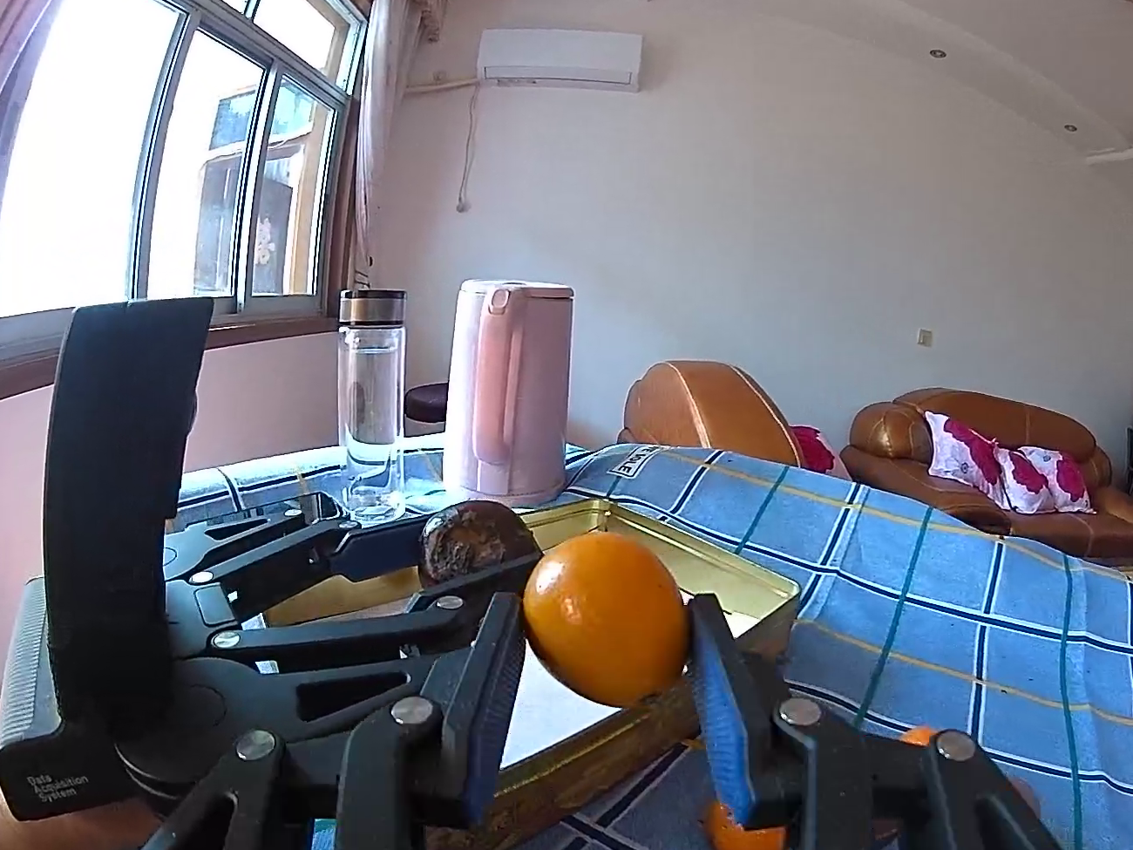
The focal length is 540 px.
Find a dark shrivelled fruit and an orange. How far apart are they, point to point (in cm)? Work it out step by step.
Dark shrivelled fruit: at (471, 537), depth ≈ 18.0 cm
Orange: at (601, 603), depth ≈ 10.4 cm
Gap in the image plane ≈ 4.5 cm
Depth gap = 18.0 - 10.4 = 7.6 cm
Straight-line distance = √(gap in the image plane² + depth gap²) = √(4.5² + 7.6²) = 8.8 cm
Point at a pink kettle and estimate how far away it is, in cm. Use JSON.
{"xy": [509, 368], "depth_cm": 47.1}
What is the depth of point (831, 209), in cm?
235.1
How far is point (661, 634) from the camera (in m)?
0.103
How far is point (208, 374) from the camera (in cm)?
125.0
